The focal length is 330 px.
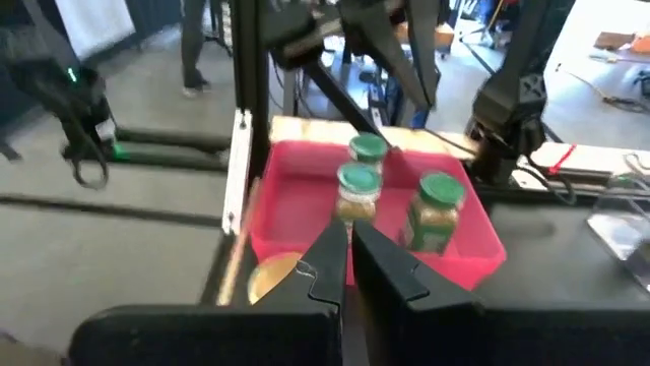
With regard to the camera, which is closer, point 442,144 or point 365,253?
point 365,253

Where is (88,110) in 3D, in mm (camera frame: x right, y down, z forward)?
(-322, -99, 449)

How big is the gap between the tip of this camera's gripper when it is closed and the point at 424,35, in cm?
16.5

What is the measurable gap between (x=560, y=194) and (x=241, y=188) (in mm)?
471

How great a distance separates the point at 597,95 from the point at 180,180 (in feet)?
13.36

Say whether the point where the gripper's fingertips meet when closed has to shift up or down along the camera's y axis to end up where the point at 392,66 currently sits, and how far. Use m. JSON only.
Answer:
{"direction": "up", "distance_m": 0.096}

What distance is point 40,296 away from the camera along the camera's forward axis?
3.718ft

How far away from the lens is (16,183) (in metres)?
1.56

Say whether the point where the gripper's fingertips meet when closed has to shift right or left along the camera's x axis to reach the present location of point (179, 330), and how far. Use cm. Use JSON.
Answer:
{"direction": "left", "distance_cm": 2.5}

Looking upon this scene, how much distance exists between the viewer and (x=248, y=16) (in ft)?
1.18

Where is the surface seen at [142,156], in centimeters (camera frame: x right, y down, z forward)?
(-27.8, -4.1, 50.5)

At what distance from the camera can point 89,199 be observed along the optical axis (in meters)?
1.51

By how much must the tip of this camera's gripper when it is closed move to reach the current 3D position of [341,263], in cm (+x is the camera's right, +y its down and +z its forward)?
(-0.6, 0.0, -3.5)

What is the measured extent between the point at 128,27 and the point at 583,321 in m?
3.65

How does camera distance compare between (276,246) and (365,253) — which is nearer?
(365,253)

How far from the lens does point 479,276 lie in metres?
0.34

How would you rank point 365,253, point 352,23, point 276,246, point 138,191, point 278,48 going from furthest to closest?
point 138,191 → point 276,246 → point 278,48 → point 352,23 → point 365,253

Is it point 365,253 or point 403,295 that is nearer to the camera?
point 403,295

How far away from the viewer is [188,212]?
4.922 feet

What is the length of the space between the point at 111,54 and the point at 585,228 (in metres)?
3.38

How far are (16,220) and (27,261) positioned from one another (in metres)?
0.28

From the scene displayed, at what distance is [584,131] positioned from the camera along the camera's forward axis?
8.911 feet

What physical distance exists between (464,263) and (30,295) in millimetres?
1442

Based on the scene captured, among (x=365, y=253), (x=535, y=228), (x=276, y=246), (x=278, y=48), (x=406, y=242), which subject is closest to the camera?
(x=365, y=253)

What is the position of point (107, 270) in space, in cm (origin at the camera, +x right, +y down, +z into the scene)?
(-81.6, 33.3, 123.5)

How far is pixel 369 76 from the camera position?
2.39 m

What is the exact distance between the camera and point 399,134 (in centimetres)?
63.2
